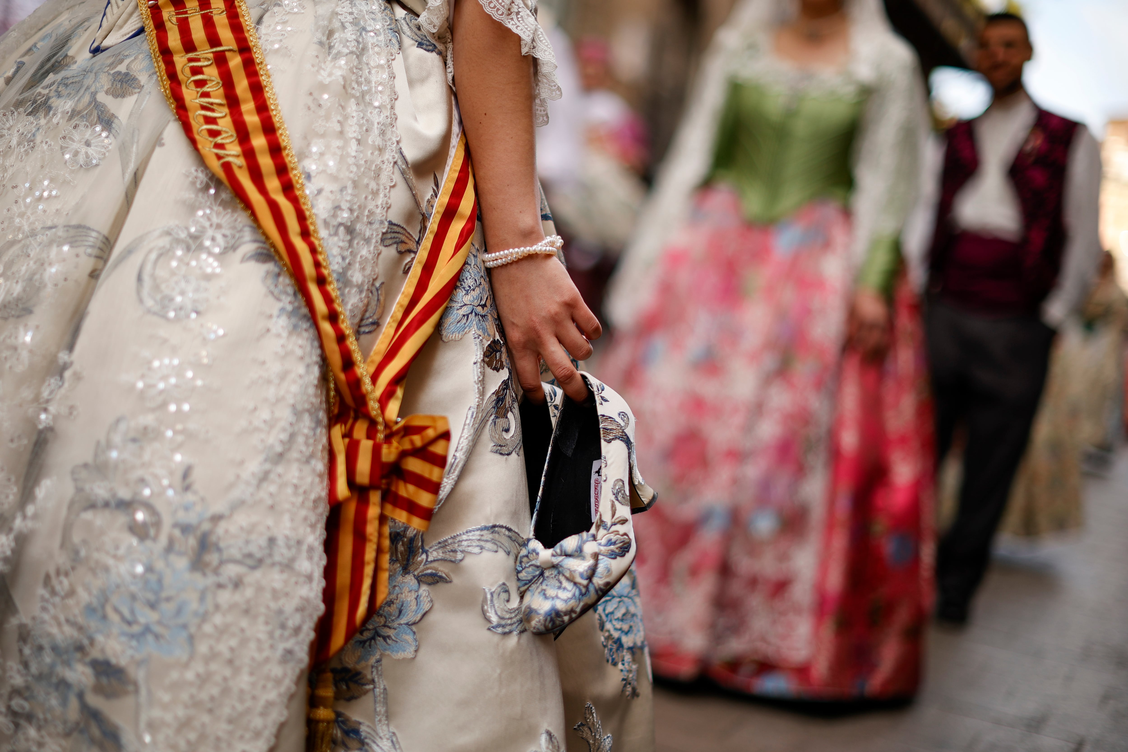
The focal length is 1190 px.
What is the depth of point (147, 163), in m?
1.55
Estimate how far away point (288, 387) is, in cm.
150.8
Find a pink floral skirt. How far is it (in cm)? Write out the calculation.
Location: (776, 462)
Edges: (731, 192), (812, 697)
Apparent size = √((812 − 731)² + (697 − 192)²) = 511 px
True size ≈ 117.6 cm
Depth = focal length × true size ÷ apparent size = 1190 × 117.6 ÷ 511 = 273.9 cm
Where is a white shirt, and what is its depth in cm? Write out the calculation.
Location: (1005, 206)
Edges: (942, 143), (1095, 274)
Apparent size = √((1095 − 942)² + (274 − 143)²) = 201 px
True size ≈ 56.1 cm
Depth = focal length × true size ÷ apparent size = 1190 × 56.1 ÷ 201 = 332.1 cm
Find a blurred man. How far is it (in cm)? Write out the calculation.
Location: (1003, 289)
Edges: (962, 622), (1025, 27)
Apparent size = √((1025 − 962)² + (622 − 27)²) = 598 px
True size ≈ 168.8 cm
Depth = focal length × true size ÷ apparent size = 1190 × 168.8 ÷ 598 = 335.9 cm
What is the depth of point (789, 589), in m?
2.69
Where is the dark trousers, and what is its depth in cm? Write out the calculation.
Location: (993, 423)
Edges: (963, 605), (990, 317)
Apparent size = √((990 − 963)² + (605 − 317)²) = 289 px
True size ≈ 83.4 cm
Depth = focal length × true size ÷ apparent size = 1190 × 83.4 ÷ 289 = 343.4 cm
